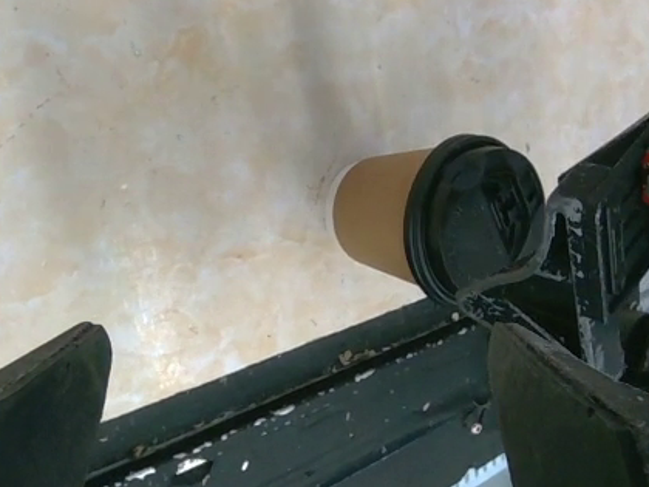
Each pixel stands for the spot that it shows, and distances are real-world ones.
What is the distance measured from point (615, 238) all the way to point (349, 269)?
0.218 m

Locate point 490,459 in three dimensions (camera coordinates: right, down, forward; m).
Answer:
(0.128, 0.168, 0.519)

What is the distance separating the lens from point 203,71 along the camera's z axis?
34.4 cm

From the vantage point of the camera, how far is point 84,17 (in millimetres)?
305

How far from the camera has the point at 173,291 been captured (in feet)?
1.141

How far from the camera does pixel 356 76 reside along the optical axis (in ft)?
1.333

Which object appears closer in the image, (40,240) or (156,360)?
(40,240)

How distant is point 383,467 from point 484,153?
9.13 inches

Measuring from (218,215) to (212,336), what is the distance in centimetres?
6.6

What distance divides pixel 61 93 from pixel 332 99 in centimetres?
15.8

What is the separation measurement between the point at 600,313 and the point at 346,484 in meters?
0.257

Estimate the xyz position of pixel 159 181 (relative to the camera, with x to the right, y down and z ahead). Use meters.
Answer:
(-0.084, -0.031, 0.337)

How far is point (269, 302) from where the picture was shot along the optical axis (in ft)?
1.266

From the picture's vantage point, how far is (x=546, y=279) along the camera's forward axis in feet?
0.820

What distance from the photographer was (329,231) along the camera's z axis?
40.7 cm

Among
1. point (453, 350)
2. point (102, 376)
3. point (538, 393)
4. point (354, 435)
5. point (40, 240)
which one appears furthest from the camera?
point (453, 350)

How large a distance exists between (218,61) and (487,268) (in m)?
0.176

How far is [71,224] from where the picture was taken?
1.023 ft

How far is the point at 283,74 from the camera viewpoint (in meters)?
0.375

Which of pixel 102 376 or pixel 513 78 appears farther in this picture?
pixel 513 78

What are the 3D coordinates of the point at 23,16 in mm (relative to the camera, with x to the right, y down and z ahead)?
(-133, -100, 289)

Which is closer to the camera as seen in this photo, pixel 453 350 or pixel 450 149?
pixel 450 149

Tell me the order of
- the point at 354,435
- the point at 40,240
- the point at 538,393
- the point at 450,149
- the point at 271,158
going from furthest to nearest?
the point at 354,435
the point at 271,158
the point at 450,149
the point at 40,240
the point at 538,393
